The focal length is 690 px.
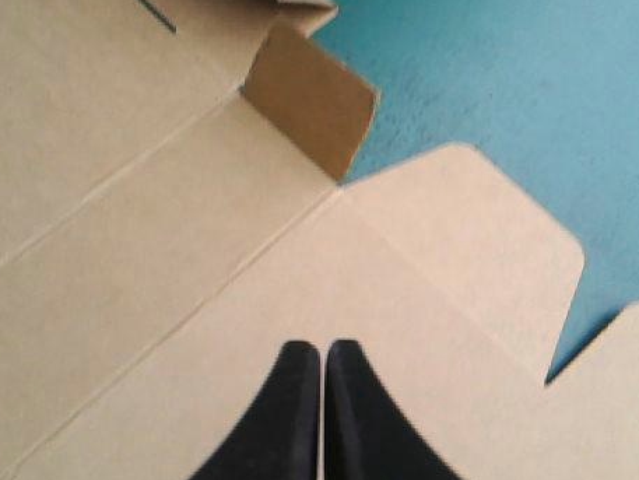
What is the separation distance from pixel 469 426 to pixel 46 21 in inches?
15.19

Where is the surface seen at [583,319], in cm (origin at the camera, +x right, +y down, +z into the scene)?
(17.6, 5.3, 46.7)

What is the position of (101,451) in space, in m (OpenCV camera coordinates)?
(-0.121, 0.117, 0.390)

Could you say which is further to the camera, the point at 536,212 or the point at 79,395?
the point at 536,212

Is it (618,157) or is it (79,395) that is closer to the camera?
(79,395)

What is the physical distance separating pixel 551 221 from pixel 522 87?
0.351 feet

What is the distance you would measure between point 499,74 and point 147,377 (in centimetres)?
33.1

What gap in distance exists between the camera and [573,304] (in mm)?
470

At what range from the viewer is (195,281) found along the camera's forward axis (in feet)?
1.412

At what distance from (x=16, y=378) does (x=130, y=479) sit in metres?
0.086

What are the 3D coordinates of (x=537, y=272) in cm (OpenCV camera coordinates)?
(14.8, 2.2, 47.2)

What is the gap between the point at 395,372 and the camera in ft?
1.423

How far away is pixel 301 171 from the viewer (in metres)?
0.467

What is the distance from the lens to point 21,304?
40.9 centimetres

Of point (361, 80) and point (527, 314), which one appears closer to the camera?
point (361, 80)

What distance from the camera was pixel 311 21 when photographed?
504 millimetres

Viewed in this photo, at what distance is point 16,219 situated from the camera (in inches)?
16.73

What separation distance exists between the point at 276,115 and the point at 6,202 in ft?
0.590

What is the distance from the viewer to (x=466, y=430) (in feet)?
1.411

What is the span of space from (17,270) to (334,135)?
0.210 metres

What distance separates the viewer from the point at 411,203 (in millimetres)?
473
